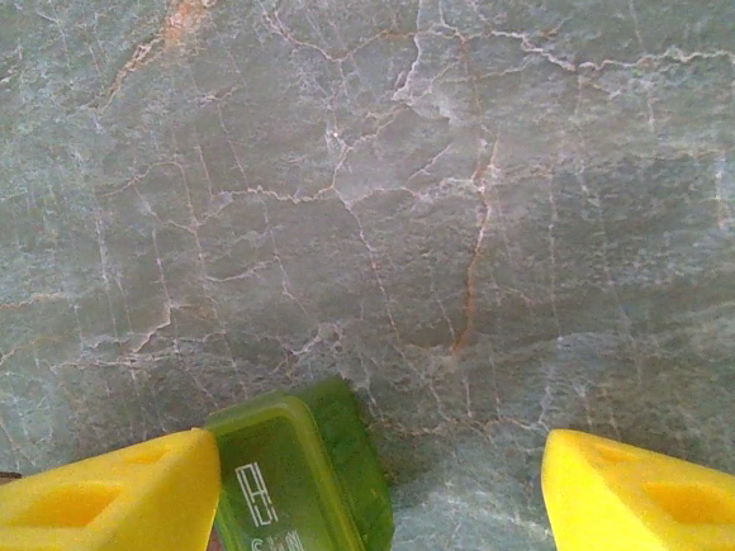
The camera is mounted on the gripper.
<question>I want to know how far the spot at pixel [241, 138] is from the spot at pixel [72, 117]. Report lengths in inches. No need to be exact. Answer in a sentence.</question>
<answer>The spot at pixel [241, 138] and the spot at pixel [72, 117] are 2 in apart.</answer>
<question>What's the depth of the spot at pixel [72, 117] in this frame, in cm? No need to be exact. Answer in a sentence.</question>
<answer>From the lens, the spot at pixel [72, 117] is about 14 cm away.</answer>
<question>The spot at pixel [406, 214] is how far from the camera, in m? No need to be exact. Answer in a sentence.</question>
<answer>The spot at pixel [406, 214] has a depth from the camera of 0.10 m.</answer>
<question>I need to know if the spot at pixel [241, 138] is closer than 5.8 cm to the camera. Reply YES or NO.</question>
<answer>NO</answer>
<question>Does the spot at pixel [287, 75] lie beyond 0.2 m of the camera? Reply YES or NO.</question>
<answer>NO</answer>
